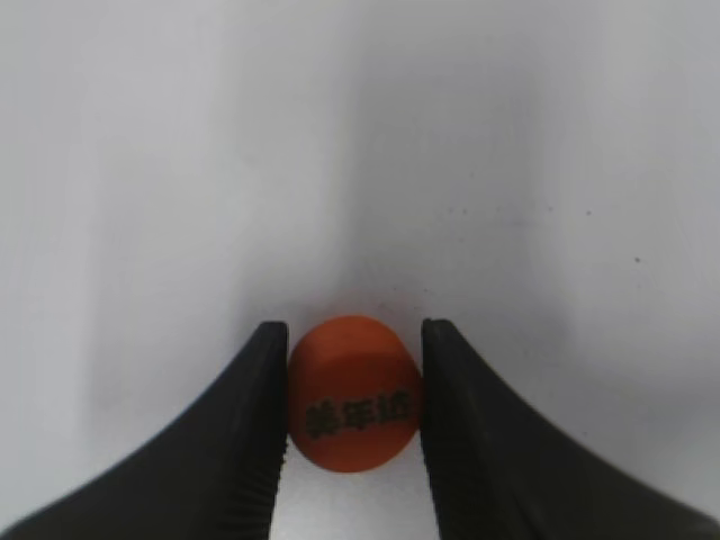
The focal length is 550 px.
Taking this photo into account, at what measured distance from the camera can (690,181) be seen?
12.5 centimetres

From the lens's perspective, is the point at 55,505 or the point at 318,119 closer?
the point at 55,505

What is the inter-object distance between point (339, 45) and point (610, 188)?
7.0cm

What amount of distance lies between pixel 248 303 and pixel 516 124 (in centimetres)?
7.4

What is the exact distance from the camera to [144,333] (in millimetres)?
129

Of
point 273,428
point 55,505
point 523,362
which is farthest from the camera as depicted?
point 523,362

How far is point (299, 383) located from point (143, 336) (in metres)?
0.044

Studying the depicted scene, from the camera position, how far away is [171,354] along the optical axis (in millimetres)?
129

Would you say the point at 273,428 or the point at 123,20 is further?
the point at 123,20

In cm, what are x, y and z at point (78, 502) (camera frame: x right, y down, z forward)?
(-3.2, 2.8, 6.2)

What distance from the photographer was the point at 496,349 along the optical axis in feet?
0.414

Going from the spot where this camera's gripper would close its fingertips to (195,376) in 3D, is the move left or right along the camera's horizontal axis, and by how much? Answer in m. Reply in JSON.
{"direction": "left", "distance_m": 0.038}

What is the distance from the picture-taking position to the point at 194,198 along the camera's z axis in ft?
0.423

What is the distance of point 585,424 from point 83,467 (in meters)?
0.116

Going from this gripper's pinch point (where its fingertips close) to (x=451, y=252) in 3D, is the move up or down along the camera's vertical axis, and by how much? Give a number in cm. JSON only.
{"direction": "up", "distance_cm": 2.5}

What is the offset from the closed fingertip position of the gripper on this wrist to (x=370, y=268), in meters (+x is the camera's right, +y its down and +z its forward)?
(0.003, -0.021, 0.006)

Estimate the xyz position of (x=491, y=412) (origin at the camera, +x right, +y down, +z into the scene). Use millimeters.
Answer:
(19, 24, 82)

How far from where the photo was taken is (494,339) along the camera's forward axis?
12.6 cm

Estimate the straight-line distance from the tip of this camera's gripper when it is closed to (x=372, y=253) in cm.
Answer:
2.5

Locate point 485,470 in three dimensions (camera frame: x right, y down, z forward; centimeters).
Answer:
(1.5, 2.7, 6.9)

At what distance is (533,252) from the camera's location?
4.96 inches

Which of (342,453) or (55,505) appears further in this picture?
(342,453)

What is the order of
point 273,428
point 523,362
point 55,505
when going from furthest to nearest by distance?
point 523,362 → point 273,428 → point 55,505

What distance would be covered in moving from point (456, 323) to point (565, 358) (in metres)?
0.026

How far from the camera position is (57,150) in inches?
5.12

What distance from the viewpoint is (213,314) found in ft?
0.422

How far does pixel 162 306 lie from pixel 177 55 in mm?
58
